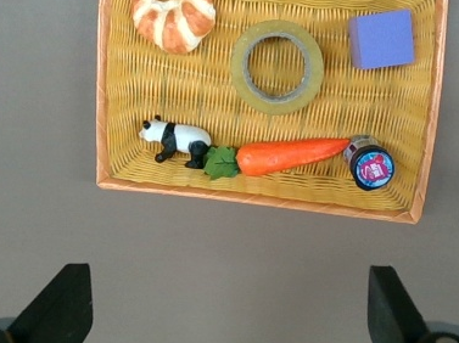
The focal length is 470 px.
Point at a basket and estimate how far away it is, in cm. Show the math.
Location: (386, 103)
Opposite edges: (98, 65), (438, 103)
Size in pixels = √((438 - 98)² + (103 - 65)²) = 342 px
True size ≈ 39.8 cm
Depth = focal length · true size / size in pixels = 470 · 39.8 / 342 = 54.7 cm
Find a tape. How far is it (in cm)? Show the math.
Location: (292, 101)
Opposite edges: (230, 68), (323, 68)
Size in pixels = 323 - 230 = 93 px
True size ≈ 10.9 cm
Depth = focal length · true size / size in pixels = 470 · 10.9 / 93 = 55.1 cm
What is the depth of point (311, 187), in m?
0.598
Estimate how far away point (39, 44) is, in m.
0.609
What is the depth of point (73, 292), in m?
0.136
